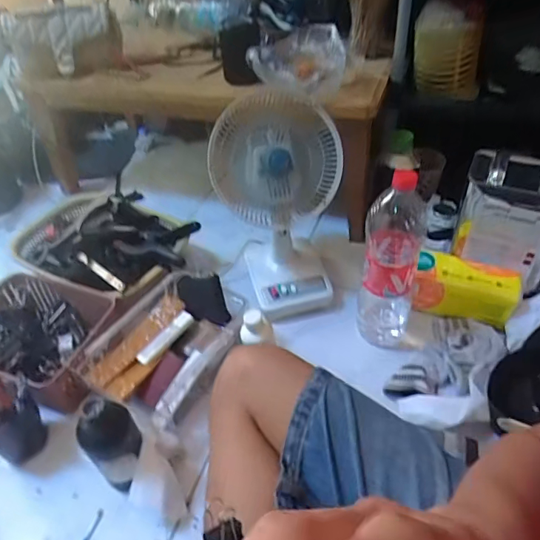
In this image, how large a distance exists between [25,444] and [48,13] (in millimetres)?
783

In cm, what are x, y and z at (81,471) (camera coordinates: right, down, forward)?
(-26.9, 28.8, 66.2)

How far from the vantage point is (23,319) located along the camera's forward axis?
80.7 centimetres

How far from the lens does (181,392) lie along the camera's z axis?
26.31 inches

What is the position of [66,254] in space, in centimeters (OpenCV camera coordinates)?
(-39.0, -3.0, 88.7)

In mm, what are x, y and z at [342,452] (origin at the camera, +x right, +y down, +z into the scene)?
(77, 193, 490)

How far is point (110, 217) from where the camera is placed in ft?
3.00

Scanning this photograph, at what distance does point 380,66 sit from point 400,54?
0.12 m

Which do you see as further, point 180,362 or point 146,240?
point 146,240

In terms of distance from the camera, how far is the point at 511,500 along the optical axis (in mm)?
253

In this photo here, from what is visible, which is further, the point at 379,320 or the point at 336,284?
the point at 336,284

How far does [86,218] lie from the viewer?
938 mm

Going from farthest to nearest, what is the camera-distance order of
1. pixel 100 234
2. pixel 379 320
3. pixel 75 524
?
pixel 100 234, pixel 379 320, pixel 75 524

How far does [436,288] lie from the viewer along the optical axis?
0.78 metres

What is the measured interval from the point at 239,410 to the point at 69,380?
1.022 feet

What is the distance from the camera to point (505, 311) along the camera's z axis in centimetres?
75.7

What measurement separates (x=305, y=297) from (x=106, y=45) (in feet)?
2.10

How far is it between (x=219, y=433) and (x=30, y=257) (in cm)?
57.4

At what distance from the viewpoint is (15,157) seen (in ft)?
3.59

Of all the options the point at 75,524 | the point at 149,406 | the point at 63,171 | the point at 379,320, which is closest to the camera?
the point at 75,524

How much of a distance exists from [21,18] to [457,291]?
974mm

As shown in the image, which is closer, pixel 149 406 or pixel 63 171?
pixel 149 406

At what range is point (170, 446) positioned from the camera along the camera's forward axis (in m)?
0.66
